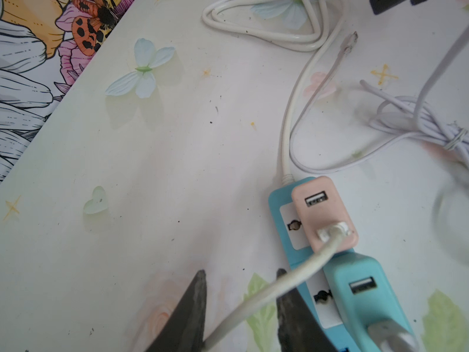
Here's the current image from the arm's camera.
<question>If the teal adapter located at [360, 292] were nudged slightly to the left in the image, would the gap between it and the blue power strip located at [278, 207] in the photo shrink?</question>
<answer>yes</answer>
<question>Does nudging the teal adapter located at [360, 292] on its left side, as the camera sees it, move it closer or farther, relative to the blue power strip located at [278, 207]?</question>
<answer>farther</answer>
<question>In a y-up frame laid over the photo, is the y component of the offset vector from the teal adapter located at [360, 292] toward the blue power strip located at [278, 207] positive or negative?</question>
<answer>positive</answer>
<question>If you swept your eyes up from the bottom edge of the picture, which of the teal adapter located at [360, 292] or the blue power strip located at [278, 207] would you come to first?</question>
<answer>the teal adapter</answer>
